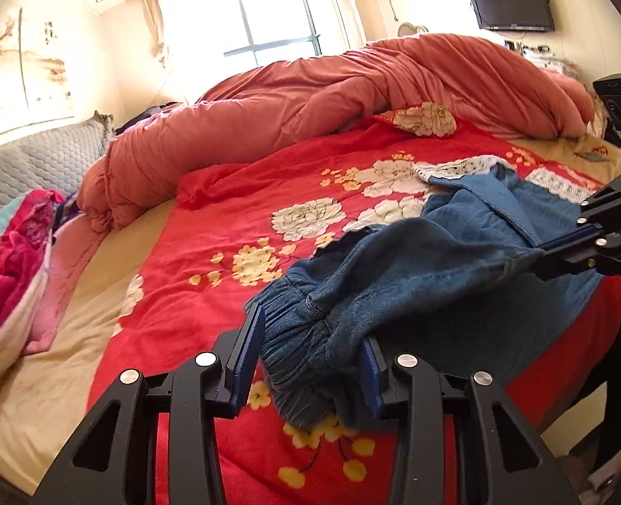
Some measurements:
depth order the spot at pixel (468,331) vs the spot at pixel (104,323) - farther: The spot at pixel (104,323)
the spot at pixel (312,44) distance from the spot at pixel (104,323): 392.2 cm
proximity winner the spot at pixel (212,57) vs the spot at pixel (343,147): The spot at pixel (343,147)
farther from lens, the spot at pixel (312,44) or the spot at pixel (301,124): The spot at pixel (312,44)
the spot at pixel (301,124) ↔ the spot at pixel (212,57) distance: 245.8 cm
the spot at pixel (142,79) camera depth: 188.8 cm
